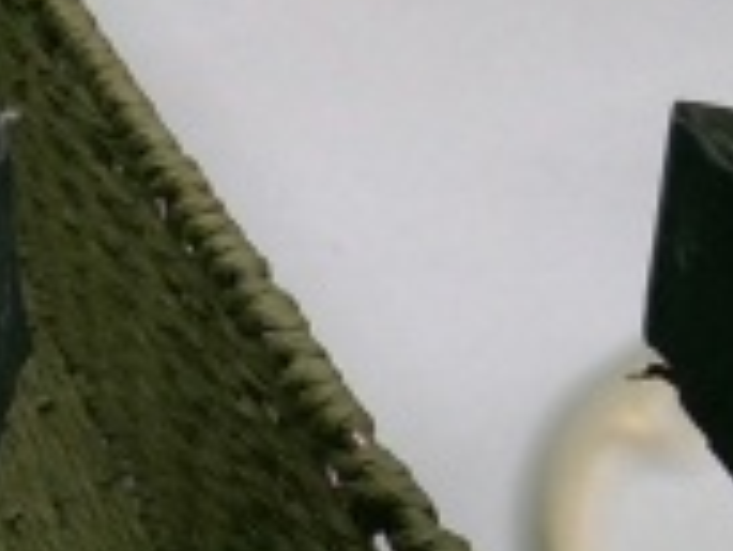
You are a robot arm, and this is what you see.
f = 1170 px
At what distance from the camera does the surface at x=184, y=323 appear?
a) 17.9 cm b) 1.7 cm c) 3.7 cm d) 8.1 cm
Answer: a
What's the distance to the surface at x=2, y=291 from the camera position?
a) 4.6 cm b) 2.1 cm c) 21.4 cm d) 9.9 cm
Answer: d
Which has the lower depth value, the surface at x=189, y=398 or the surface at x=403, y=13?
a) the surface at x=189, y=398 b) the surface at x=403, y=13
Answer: a
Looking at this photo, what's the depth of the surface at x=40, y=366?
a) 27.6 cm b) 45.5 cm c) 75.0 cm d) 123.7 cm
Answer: a
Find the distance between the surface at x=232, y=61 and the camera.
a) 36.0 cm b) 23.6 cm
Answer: a
